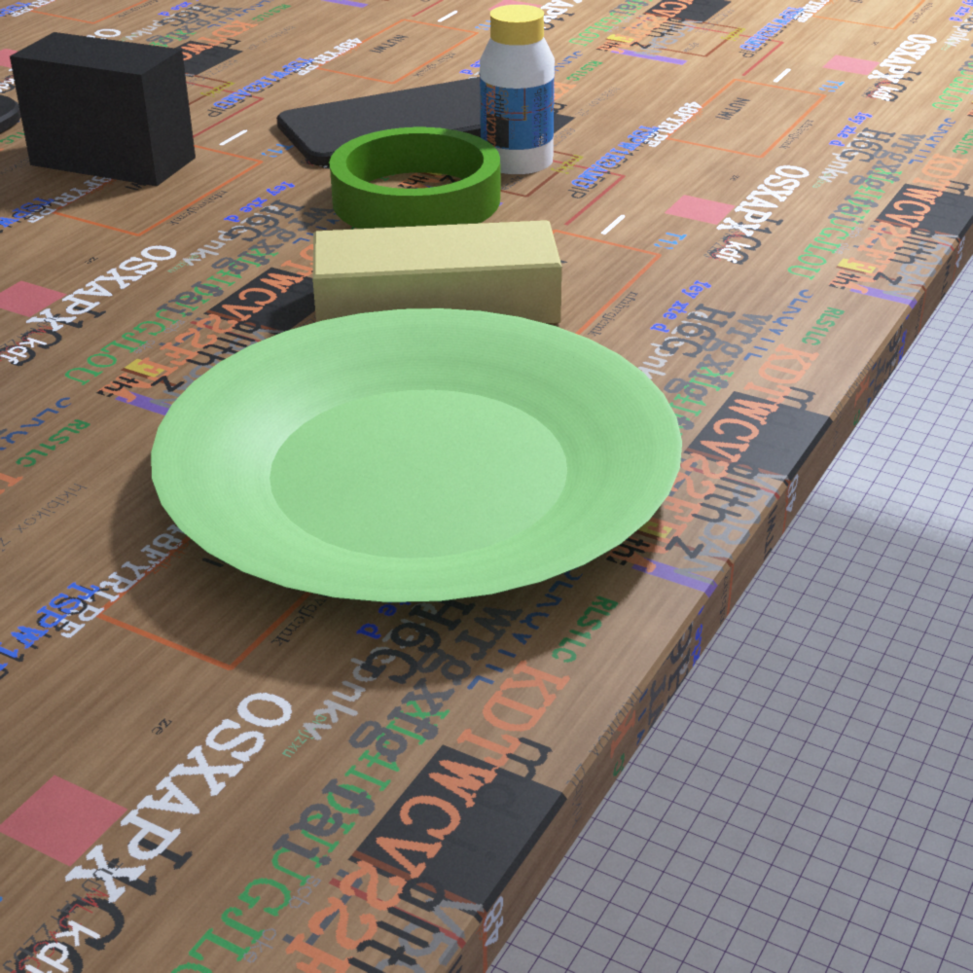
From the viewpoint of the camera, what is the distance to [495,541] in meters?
0.602

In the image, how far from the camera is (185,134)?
35.58 inches

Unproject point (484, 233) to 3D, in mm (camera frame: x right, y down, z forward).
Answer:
(-1, -124, 759)

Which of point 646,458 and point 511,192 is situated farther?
point 511,192

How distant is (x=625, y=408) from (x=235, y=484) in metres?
0.167

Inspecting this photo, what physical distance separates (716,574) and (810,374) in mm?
159

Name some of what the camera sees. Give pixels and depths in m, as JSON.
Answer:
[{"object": "block", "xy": [439, 270], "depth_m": 0.728}]

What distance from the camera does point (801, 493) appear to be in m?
0.666

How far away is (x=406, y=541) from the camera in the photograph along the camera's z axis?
60.2 cm

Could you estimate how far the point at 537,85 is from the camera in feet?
2.849

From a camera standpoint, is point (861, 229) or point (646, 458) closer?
point (646, 458)

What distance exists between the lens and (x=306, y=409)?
678mm

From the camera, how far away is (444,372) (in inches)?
27.54

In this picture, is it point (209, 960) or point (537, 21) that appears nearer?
point (209, 960)

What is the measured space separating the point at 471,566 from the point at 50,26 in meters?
0.717

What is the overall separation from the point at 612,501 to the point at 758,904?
3.204 ft

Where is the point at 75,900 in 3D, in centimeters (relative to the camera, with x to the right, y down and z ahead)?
(-12.3, 12.4, 46.5)

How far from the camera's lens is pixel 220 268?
0.803 meters
